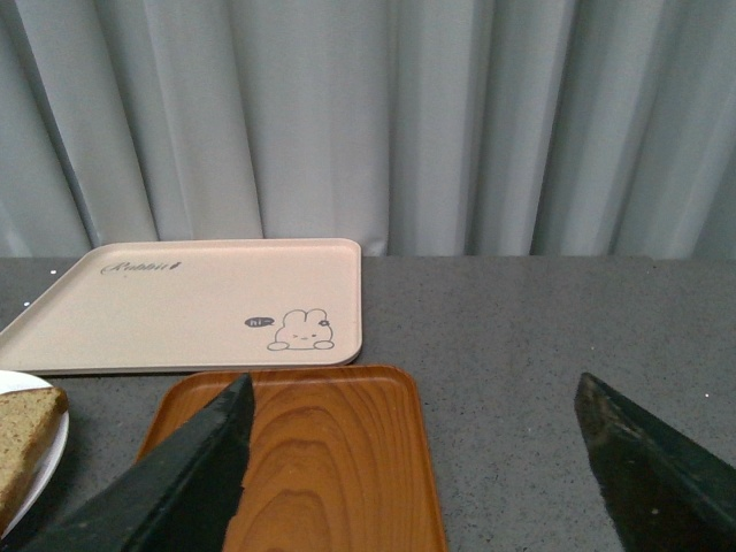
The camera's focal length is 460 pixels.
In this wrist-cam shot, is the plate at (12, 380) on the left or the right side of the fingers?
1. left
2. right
1
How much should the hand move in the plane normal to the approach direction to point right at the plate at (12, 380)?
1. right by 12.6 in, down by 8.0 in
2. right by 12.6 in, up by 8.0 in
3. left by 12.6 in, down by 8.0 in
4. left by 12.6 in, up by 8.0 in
3
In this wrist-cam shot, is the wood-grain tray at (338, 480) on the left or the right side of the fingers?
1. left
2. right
1
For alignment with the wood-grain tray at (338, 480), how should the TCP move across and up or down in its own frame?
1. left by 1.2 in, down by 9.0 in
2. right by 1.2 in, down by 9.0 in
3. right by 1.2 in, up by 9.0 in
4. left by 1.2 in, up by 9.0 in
1
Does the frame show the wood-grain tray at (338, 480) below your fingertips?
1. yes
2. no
1
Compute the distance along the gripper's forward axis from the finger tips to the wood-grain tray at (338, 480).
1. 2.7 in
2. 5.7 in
2
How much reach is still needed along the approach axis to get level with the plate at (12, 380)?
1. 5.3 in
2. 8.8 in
2
